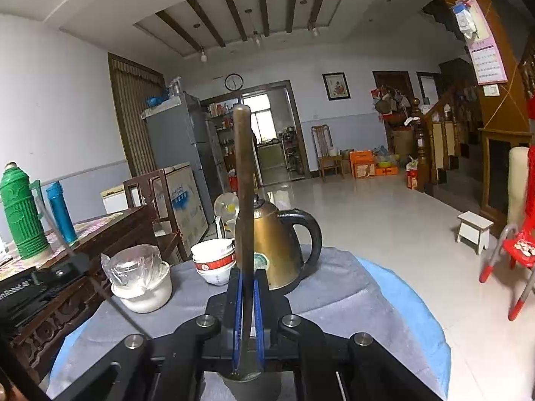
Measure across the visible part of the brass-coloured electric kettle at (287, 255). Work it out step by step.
True size ~ 19.3 cm
Edge pixels: (287, 209), (287, 292)
Size in pixels = 292 - 209 = 83 px
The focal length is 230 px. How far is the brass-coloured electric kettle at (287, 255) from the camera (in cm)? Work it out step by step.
Distance from the camera = focal length * true size / size in pixels = 230 * 19.3 / 83 = 53.5 cm
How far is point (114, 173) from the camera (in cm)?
213.3
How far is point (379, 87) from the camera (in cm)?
372.3
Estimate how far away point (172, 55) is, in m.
3.029
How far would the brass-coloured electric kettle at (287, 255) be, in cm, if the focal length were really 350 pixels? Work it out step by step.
Distance from the camera = focal length * true size / size in pixels = 350 * 19.3 / 83 = 81.4 cm
